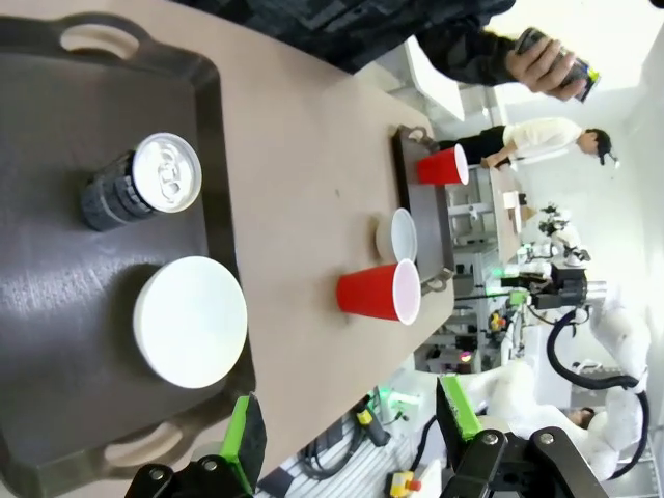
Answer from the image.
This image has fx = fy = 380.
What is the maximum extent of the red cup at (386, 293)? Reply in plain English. I'd say 5.4 inches.
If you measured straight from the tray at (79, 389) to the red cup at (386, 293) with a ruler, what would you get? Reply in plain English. Somewhere around 16.3 inches.
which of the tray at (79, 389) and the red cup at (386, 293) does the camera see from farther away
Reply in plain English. That would be the red cup.
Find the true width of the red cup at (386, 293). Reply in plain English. Maybe 3.0 inches.
